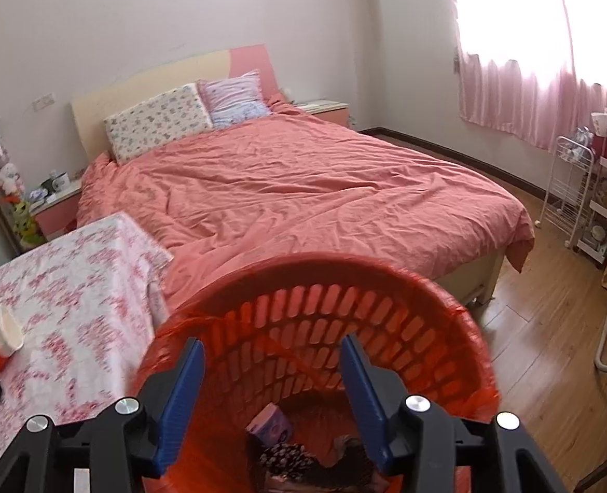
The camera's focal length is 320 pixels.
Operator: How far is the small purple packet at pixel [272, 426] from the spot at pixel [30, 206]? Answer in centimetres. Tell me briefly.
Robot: approx 207.1 centimetres
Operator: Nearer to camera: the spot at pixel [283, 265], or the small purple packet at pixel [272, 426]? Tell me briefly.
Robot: Should be the spot at pixel [283, 265].
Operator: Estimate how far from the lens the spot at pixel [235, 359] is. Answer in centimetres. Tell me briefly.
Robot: Looks like 32.4 centimetres.
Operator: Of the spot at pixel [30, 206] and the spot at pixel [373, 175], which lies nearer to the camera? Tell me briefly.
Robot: the spot at pixel [373, 175]
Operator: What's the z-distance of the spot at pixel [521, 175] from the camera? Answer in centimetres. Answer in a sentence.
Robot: I'd say 186.8 centimetres.
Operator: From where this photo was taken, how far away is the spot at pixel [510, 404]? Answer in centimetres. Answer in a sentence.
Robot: The spot at pixel [510, 404] sits about 77.1 centimetres away.
